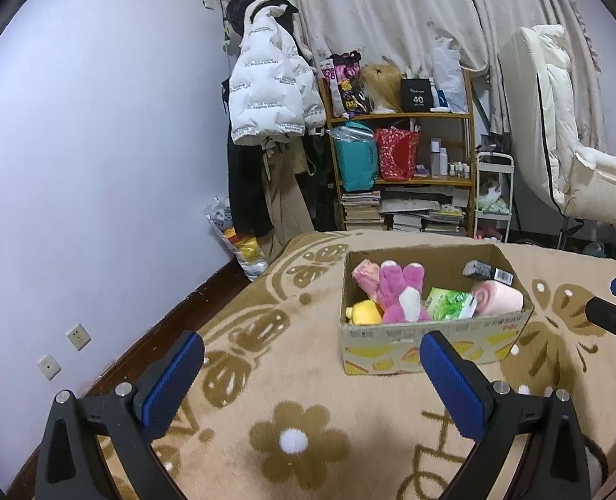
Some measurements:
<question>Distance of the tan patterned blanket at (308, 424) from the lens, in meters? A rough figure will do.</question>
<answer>The tan patterned blanket at (308, 424) sits about 0.26 meters away.</answer>
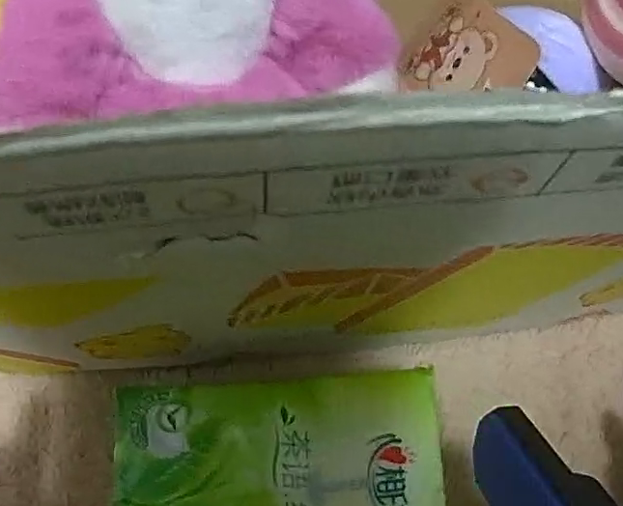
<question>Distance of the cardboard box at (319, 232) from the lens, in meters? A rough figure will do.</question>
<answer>The cardboard box at (319, 232) sits about 0.09 meters away.</answer>
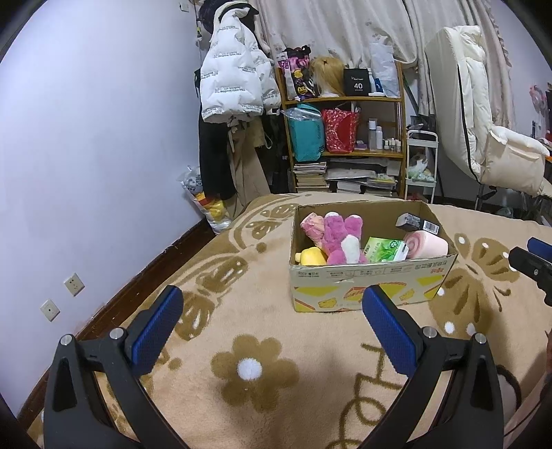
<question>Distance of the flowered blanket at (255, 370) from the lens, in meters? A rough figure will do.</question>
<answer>The flowered blanket at (255, 370) sits about 0.24 meters away.</answer>
